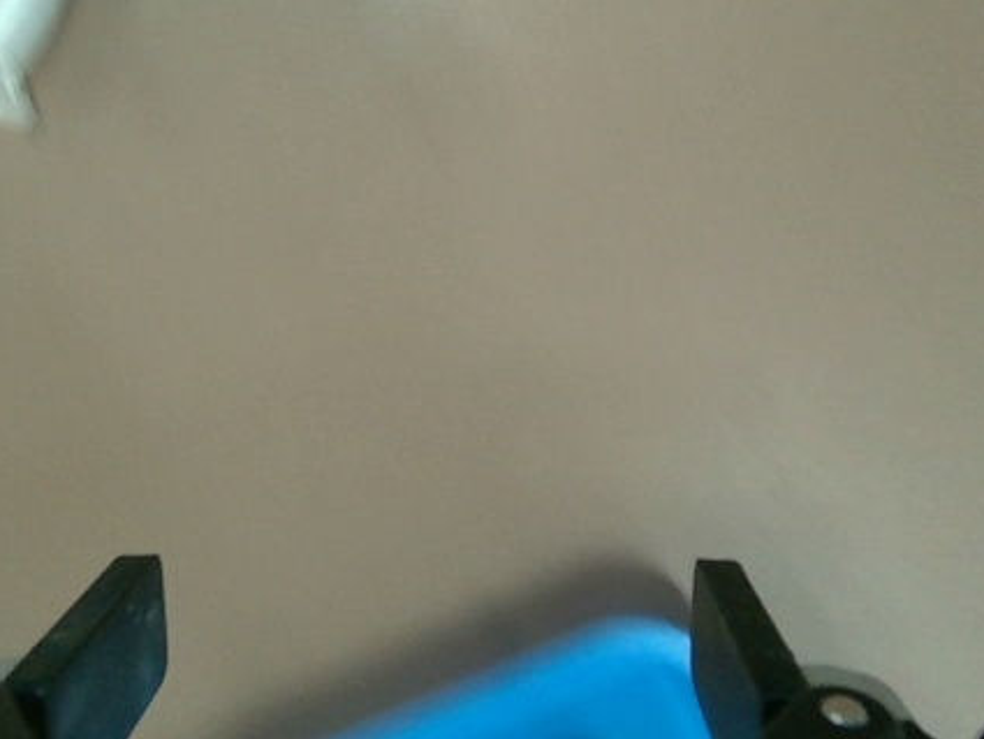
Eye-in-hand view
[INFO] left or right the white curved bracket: Left.
